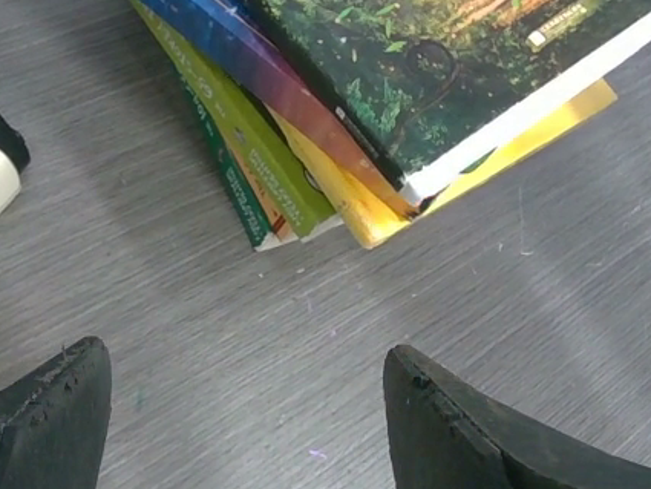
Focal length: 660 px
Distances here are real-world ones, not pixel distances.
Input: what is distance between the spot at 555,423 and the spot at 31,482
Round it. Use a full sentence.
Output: The segment joining the spot at 555,423 and the spot at 31,482 has a length of 33 centimetres.
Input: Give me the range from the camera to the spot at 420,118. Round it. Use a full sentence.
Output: The z-distance from the camera to the spot at 420,118 is 22 centimetres.
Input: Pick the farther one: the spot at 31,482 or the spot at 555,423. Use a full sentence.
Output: When the spot at 31,482 and the spot at 555,423 are compared by camera distance, the farther is the spot at 555,423.
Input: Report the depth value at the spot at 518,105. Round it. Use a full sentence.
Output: The distance between the camera and the spot at 518,105 comes out to 22 centimetres.
